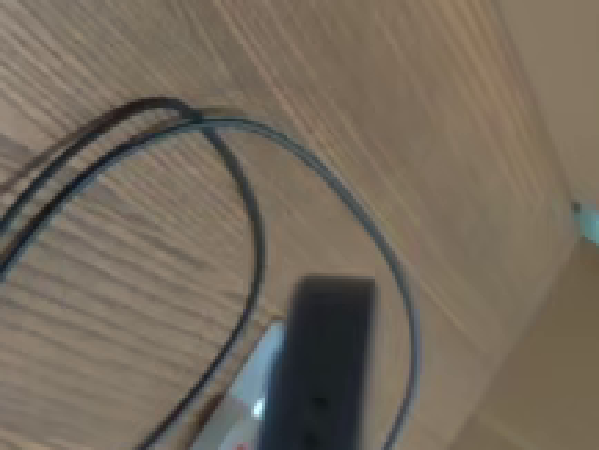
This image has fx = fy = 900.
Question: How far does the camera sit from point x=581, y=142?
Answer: 74.2 centimetres

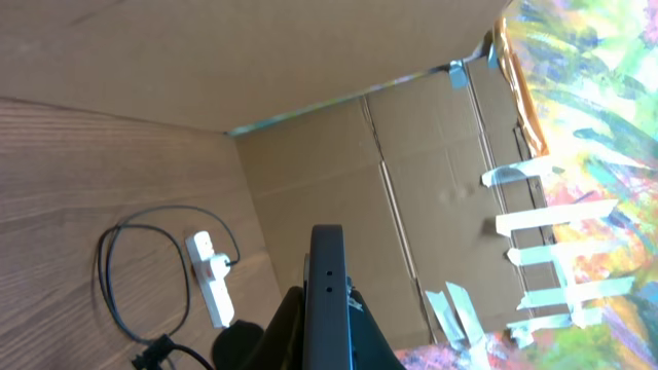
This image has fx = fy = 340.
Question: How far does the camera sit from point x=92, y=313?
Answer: 46.1 centimetres

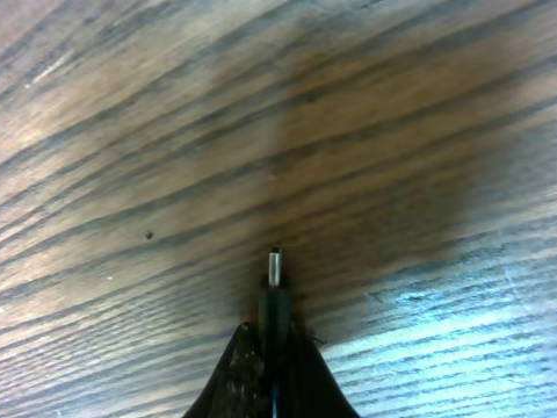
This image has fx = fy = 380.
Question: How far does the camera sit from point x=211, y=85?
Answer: 7.8 centimetres

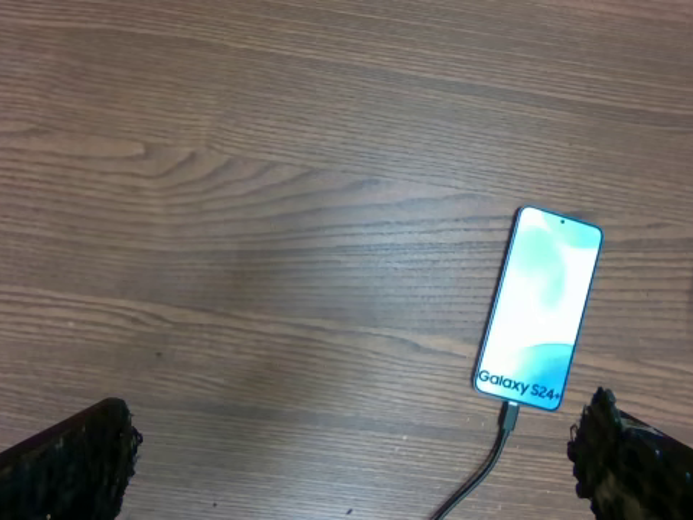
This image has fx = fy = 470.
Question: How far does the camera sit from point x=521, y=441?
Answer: 37.8 centimetres

